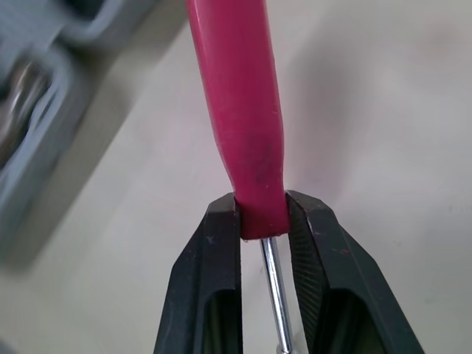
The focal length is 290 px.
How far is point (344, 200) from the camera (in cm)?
12.0
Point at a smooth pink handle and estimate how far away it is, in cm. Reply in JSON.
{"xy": [230, 29], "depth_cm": 7.2}
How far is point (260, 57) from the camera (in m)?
0.075
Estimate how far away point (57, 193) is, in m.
0.137
